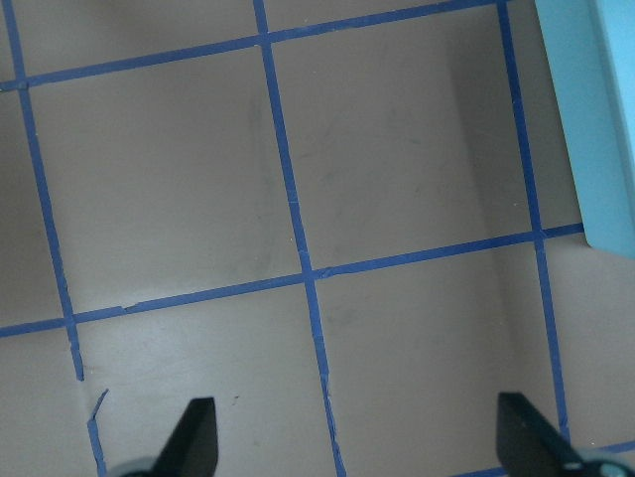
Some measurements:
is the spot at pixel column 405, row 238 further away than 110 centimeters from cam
no

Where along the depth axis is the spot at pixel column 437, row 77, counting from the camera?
46.1 centimeters

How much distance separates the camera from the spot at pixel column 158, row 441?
48.0 centimeters

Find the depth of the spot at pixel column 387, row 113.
46.2 centimeters

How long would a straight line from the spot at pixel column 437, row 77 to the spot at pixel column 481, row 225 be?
15.6 centimeters

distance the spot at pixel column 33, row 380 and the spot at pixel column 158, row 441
14.3 centimeters

